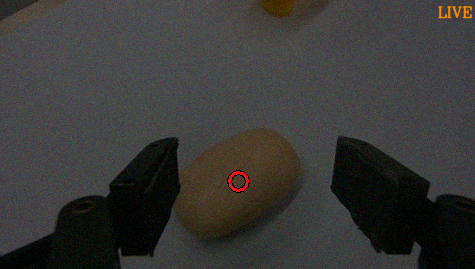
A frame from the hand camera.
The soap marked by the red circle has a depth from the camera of 160mm.
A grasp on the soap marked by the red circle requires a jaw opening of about 58mm.
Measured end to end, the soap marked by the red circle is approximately 93mm.
